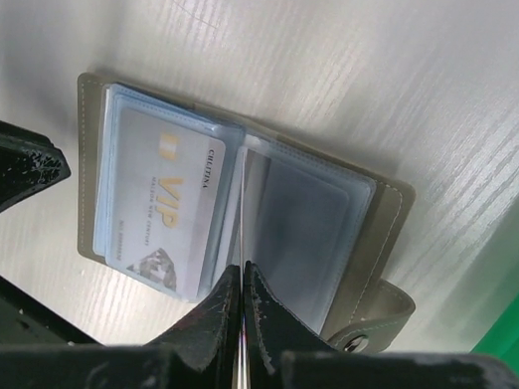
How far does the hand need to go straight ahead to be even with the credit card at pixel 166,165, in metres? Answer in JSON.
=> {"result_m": 0.05}
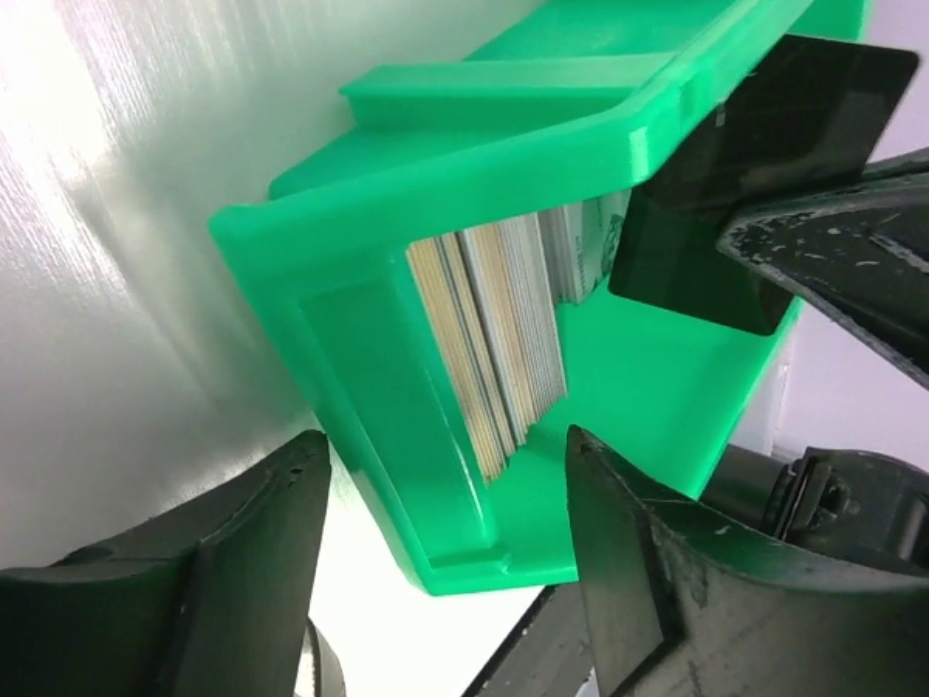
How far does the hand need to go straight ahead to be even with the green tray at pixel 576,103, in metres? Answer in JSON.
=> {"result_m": 0.02}
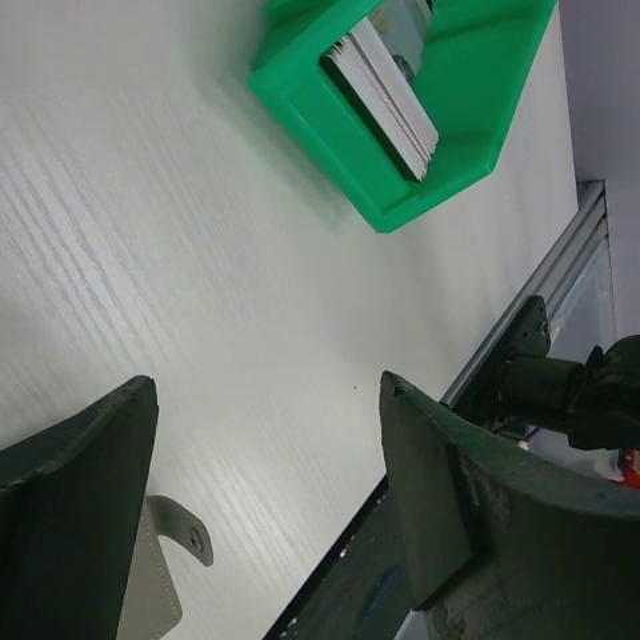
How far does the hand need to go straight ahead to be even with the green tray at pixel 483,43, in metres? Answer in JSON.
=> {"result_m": 0.25}
